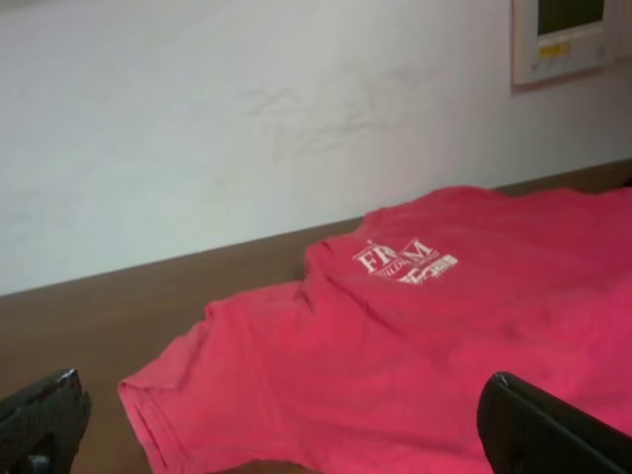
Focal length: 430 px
forward fingertip travel left to the red cloth @ <541, 285>: 0.268 metres
forward distance from the jaw tips along the tool axis to the small white logo @ <419, 263>: 0.343 metres
lateral correction for the red cloth @ <541, 285>: Right
